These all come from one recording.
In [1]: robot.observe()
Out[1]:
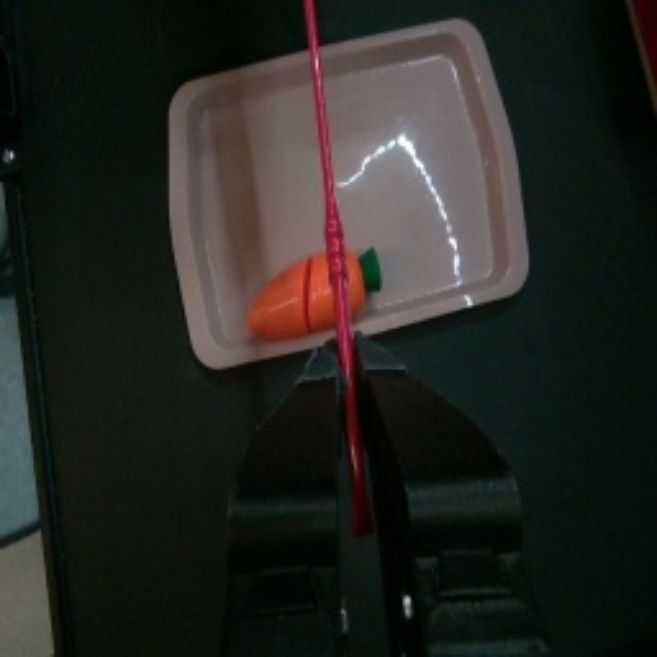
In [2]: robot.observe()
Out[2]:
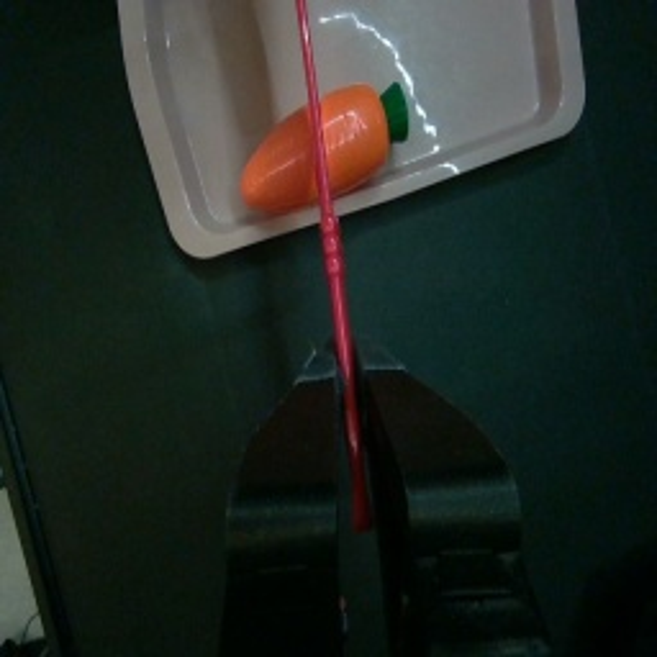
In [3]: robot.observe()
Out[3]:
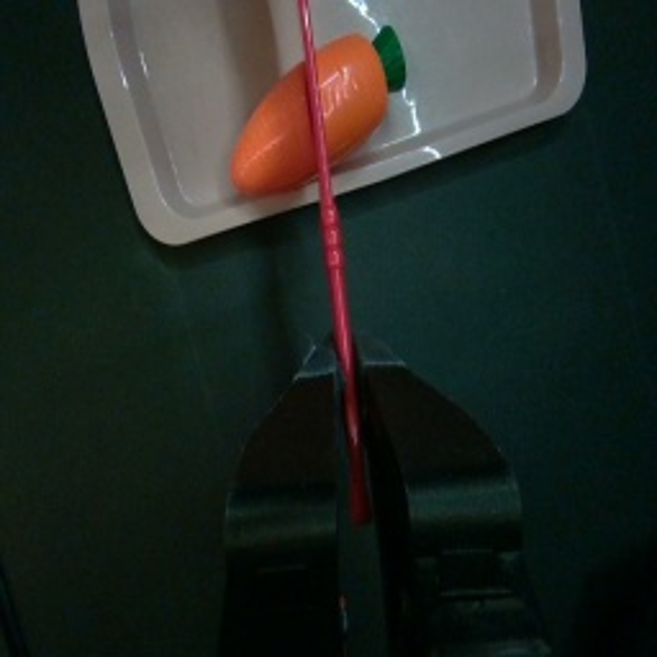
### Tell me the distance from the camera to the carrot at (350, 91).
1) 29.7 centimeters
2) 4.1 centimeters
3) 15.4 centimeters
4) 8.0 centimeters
3)

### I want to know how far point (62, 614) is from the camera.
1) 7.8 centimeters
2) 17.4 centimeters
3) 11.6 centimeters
2)

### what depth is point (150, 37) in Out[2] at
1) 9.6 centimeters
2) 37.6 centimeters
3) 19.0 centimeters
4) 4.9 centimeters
3)

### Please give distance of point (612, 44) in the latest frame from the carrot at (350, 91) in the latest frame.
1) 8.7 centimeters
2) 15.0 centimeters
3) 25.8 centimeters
2)

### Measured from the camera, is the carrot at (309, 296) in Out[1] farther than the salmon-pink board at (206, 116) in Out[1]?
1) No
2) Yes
1)

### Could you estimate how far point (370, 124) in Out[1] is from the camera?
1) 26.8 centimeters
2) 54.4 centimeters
1)

